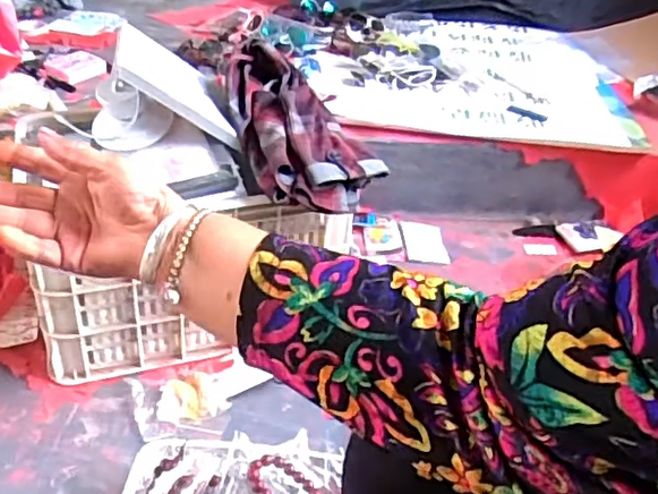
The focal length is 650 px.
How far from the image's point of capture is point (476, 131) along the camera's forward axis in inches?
55.85

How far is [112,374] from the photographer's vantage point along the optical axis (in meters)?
1.010

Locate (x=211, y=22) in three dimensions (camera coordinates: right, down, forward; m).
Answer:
(-0.358, -0.681, 1.892)

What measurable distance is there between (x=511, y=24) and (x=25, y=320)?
1687 millimetres

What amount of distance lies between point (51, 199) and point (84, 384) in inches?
25.02

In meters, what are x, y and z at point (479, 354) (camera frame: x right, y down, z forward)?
(0.079, 0.056, 0.354)

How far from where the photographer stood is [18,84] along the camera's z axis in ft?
4.424

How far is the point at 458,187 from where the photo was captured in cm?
145.0

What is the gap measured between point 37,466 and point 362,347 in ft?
2.283

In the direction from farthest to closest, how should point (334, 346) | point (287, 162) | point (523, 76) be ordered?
1. point (523, 76)
2. point (287, 162)
3. point (334, 346)

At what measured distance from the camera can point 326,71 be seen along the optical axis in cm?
161.7

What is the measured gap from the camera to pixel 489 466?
348 mm

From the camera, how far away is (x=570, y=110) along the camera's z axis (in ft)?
5.114

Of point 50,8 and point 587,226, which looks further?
point 50,8

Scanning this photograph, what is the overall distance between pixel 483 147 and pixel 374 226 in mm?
286

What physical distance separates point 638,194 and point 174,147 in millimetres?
1023

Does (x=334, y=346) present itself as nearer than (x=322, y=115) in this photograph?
Yes

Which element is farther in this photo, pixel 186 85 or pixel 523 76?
pixel 523 76

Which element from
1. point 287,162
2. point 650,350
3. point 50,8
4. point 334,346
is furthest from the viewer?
point 50,8

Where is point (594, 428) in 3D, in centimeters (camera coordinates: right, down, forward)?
(11.8, 8.1, 30.5)

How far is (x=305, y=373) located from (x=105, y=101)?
0.700 meters

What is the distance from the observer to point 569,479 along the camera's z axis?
1.091 ft

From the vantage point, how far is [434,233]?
1442mm
